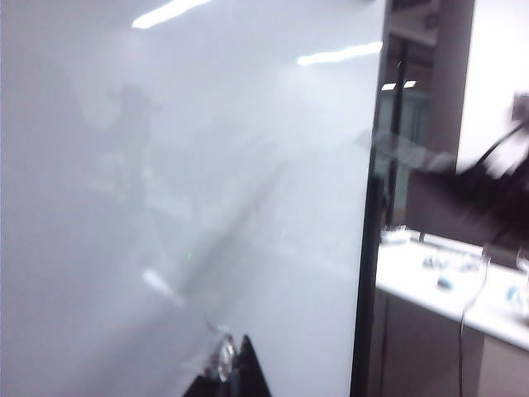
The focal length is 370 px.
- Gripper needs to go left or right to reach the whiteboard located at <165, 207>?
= left
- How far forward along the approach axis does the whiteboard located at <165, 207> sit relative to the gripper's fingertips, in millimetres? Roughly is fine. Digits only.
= 332
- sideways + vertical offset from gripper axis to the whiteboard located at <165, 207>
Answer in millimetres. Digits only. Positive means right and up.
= -124, -152
